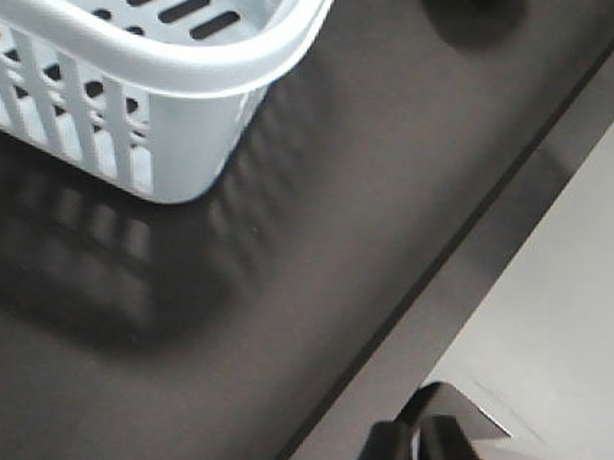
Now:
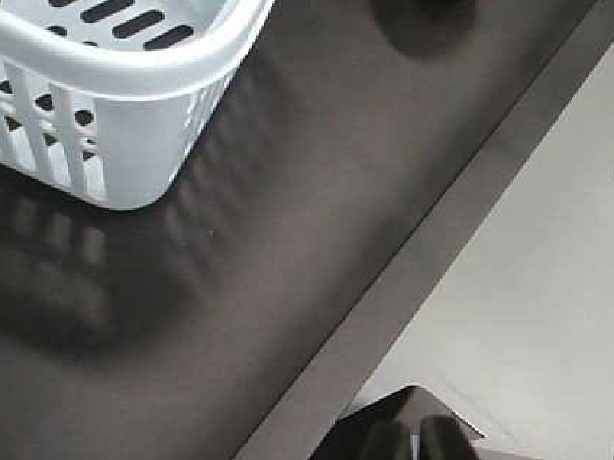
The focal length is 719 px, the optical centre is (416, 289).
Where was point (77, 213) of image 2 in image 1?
[121, 205]
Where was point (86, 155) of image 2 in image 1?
[133, 147]
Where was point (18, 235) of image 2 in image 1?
[62, 226]
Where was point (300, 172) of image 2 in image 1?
[346, 168]
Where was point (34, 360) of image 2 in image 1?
[76, 356]
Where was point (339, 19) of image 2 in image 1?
[388, 9]
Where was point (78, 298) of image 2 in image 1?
[122, 293]
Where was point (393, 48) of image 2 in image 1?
[442, 40]
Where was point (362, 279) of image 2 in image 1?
[407, 281]
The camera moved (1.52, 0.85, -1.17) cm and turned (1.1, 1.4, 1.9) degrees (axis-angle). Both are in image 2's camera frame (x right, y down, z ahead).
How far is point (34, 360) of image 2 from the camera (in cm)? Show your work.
In image 1: (76, 356)
Lens distortion: small
With the camera's turn undone = (76, 356) rotated by (-1.1, -1.4, -1.9) degrees = (56, 383)
Parallax in y = 383 - 360 = 23 px
Pixels from centre = 383 - 289 = 94 px
Depth = (focal length · move down - pixels from centre · move ahead) / parallax = (719 · 0.85 - 94 · (-1.17)) / 23 = (611.15 - (-109.98)) / 23 = 721.13 / 23 = 31.4 cm
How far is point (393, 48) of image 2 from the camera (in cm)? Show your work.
In image 1: (442, 40)
Lens distortion: small
With the camera's turn undone = (442, 40) rotated by (-1.1, -1.4, -1.9) degrees = (416, 55)
Parallax in x = 416 - 393 = 23 px
Pixels from centre = 416 - 416 = 0 px
Depth = (focal length · move right - pixels from centre · move ahead) / parallax = (719 · 1.52 - 0 · (-1.17)) / 23 = (1092.88 - 0) / 23 = 1092.88 / 23 = 47.5 cm
